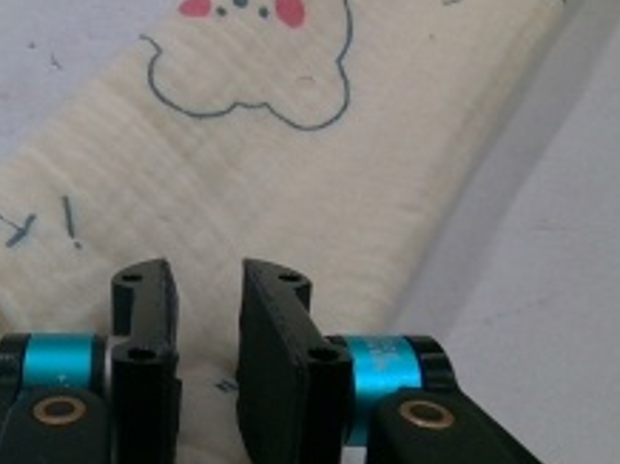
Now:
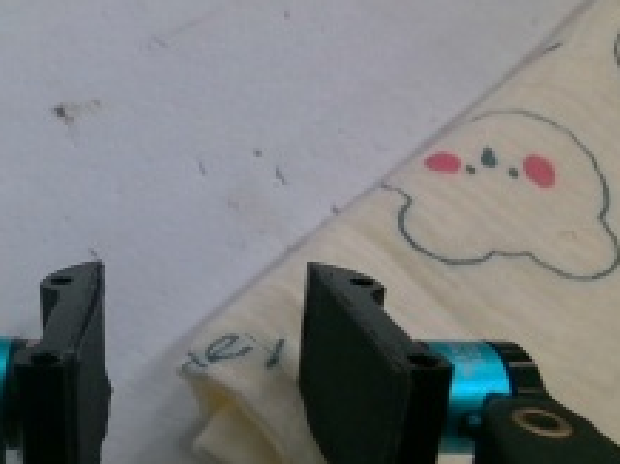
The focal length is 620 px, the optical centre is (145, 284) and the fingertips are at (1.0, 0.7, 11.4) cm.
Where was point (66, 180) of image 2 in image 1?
out of view
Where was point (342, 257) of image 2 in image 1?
[95, 120]
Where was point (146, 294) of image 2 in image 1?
out of view
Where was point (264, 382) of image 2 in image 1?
[2, 262]
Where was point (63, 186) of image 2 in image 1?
out of view
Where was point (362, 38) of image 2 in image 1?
out of view
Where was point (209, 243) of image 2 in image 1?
out of view
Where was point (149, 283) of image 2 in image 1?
out of view
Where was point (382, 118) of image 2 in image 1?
out of view
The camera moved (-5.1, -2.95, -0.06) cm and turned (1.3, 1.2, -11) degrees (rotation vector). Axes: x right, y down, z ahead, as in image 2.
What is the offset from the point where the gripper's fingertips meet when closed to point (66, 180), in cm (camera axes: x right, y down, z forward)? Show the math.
Match in image 1: out of view, so can't triangulate
Estimated depth ~ 15.1 cm
Right of the camera = (x - centre x) * depth / focal length = (66 - 145) * 15.1 / 620 = -1.9 cm
Down from the camera = (y - centre y) * depth / focal length = (180 - 284) * 15.1 / 620 = -2.5 cm
Offset = (right, down, depth) - fingertips = (-1.9, -2.5, 15.1) - (1.0, 0.7, 11.4) = (-2.9, -3.2, 3.7) cm
Is that point where the fingertips would close? no
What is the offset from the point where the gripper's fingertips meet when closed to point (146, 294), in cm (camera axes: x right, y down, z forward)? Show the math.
Match in image 1: out of view, so can't triangulate
Estimated depth ~ 13.8 cm
Right of the camera = (x - centre x) * depth / focal length = (146 - 145) * 13.8 / 620 = 0.0 cm
Down from the camera = (y - centre y) * depth / focal length = (294 - 284) * 13.8 / 620 = 0.2 cm
Offset = (right, down, depth) - fingertips = (0.0, 0.2, 13.8) - (1.0, 0.7, 11.4) = (-1.0, -0.5, 2.4) cm
Is that point where the fingertips would close? no
